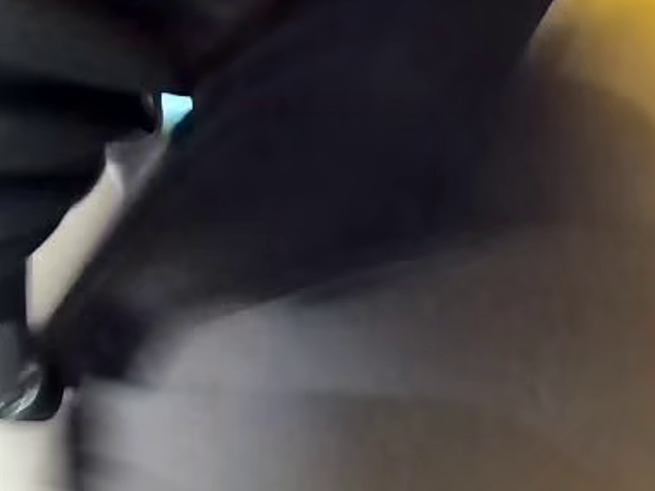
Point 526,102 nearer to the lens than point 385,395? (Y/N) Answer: N
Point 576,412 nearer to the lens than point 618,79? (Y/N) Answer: Y
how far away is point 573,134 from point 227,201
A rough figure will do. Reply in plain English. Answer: My estimate is 3 in.
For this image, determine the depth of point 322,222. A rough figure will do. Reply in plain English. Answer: Looks like 5 in.
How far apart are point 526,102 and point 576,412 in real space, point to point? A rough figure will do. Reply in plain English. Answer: It's about 3 in.
